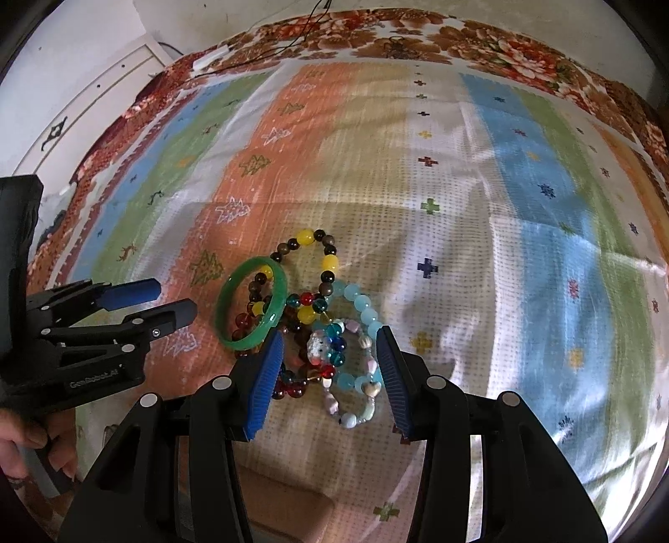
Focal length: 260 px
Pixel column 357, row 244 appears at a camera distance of 20.0 cm.
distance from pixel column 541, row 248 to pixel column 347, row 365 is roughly 18.6 cm
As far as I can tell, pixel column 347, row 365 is 16.2 cm from the camera.
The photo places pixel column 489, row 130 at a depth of 24.8 cm.
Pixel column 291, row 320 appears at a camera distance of 17.2 cm.
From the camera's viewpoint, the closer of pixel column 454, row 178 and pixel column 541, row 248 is pixel column 541, row 248.
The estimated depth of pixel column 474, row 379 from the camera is 14.1 cm.
